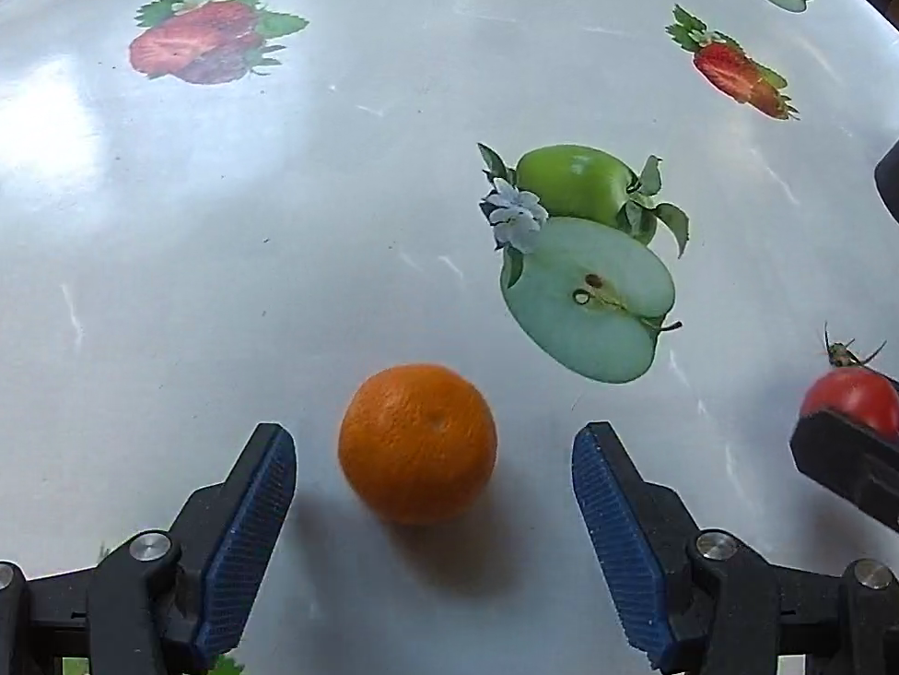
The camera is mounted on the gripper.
<question>In a list sorted by increasing x-coordinate, would an object exactly at the image centre come after or before the tomato near (853,404)?</question>
<answer>Before</answer>
<question>Looking from the camera, should the label 'the tomato near (853,404) is on the left of the orange near (417,444)' be rejected?</question>
<answer>Yes</answer>
